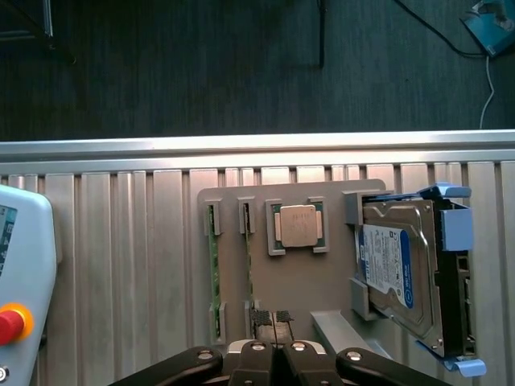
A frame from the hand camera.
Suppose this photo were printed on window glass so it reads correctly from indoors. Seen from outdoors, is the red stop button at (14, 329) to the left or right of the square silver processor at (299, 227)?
right
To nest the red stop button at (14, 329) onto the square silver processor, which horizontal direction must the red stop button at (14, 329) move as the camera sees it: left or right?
right
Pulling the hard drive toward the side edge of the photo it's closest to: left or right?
right
